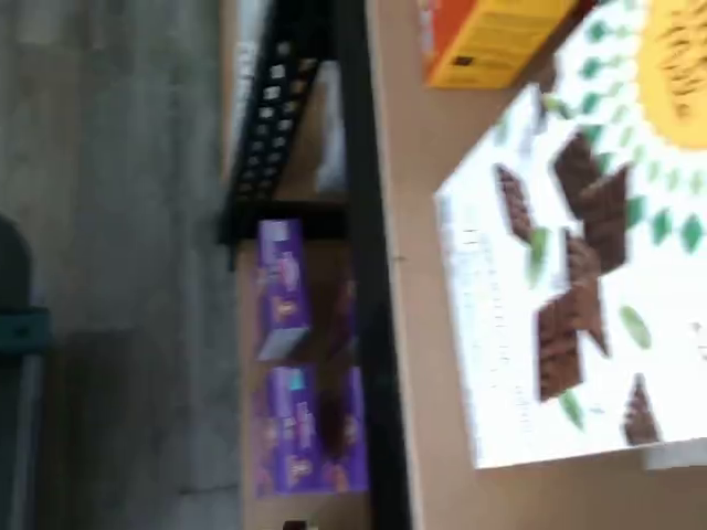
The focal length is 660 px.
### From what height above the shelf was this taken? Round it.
12 inches

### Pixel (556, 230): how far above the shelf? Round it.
4 inches

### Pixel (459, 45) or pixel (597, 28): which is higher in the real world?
pixel (597, 28)

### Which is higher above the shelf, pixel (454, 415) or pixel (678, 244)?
pixel (678, 244)

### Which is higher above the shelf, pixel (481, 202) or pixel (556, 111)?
pixel (556, 111)

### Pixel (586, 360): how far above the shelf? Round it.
4 inches

